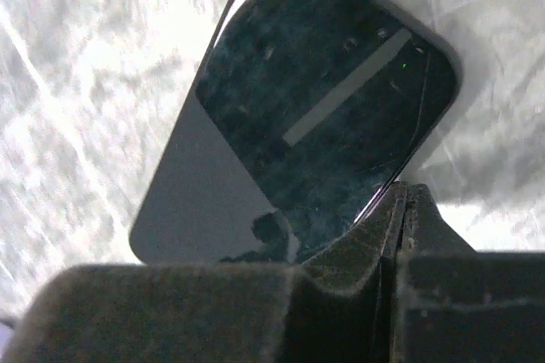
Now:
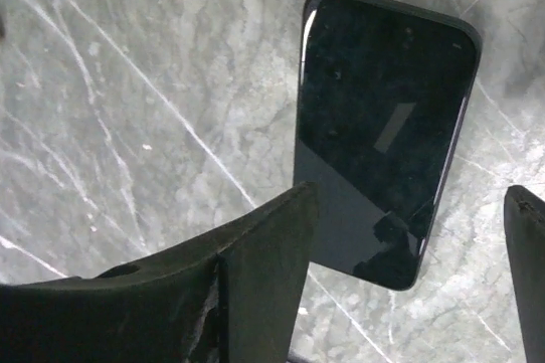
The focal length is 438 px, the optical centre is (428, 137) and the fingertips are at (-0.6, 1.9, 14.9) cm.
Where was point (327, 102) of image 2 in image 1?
[241, 80]
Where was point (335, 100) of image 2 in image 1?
[253, 81]
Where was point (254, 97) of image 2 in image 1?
[131, 35]
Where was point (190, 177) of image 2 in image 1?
[4, 115]
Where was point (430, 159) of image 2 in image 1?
[350, 195]
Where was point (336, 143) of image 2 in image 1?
[236, 128]
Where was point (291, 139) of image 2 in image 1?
[168, 105]
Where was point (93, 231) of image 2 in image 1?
out of view
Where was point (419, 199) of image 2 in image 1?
[319, 236]
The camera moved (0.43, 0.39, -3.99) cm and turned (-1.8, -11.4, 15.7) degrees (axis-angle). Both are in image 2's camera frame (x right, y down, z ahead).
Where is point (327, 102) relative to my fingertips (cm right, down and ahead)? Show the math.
In image 1: (241, 80)
Lens distortion: too large to triangulate
Depth by eye ~ 18.7 cm
Right of the camera = (x - centre x) * depth / focal length = (327 - 428) * 18.7 / 438 = -4.3 cm
Down from the camera = (y - centre y) * depth / focal length = (102 - 137) * 18.7 / 438 = -1.5 cm
From the fingertips = (right, down, depth) - fingertips = (-4.3, -1.5, 18.7) - (-0.6, 1.9, 14.9) = (-3.7, -3.4, 3.8) cm
Is that point where the fingertips would close? no
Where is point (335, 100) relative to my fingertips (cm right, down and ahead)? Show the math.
In image 1: (253, 81)
Lens distortion: small
Corrected for the turn = (253, 81) rotated by (1.8, 11.4, -15.7) degrees = (337, 106)
Disparity in y = 106 - 100 = 6 px, too small to triangulate
Depth by eye ~ 18.6 cm
Right of the camera = (x - centre x) * depth / focal length = (335 - 428) * 18.6 / 438 = -3.9 cm
Down from the camera = (y - centre y) * depth / focal length = (100 - 137) * 18.6 / 438 = -1.6 cm
From the fingertips = (right, down, depth) - fingertips = (-3.9, -1.6, 18.6) - (-0.6, 1.9, 14.9) = (-3.3, -3.5, 3.7) cm
Is that point where the fingertips would close? no
